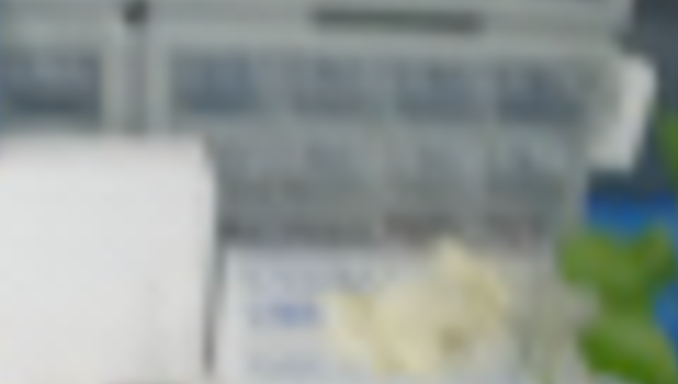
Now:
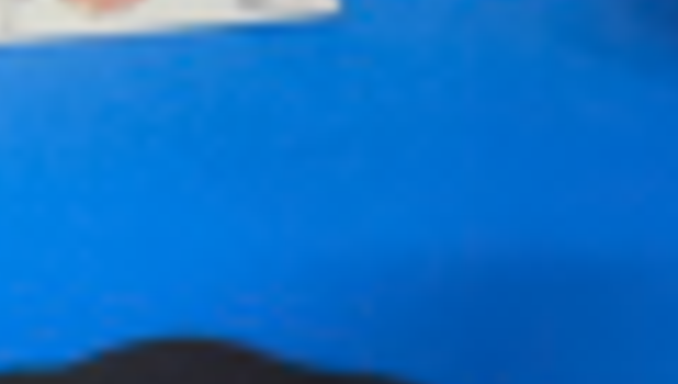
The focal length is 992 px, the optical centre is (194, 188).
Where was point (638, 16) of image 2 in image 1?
out of view
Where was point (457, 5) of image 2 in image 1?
out of view
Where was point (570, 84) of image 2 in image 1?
out of view
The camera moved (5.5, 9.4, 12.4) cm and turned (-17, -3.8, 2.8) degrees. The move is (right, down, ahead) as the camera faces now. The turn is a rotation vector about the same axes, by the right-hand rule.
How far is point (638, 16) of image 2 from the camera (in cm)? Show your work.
Match in image 1: out of view, so can't triangulate
Estimated depth: about 35.7 cm
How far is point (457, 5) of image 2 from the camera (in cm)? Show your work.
Match in image 1: out of view, so can't triangulate
Estimated depth: about 36.3 cm
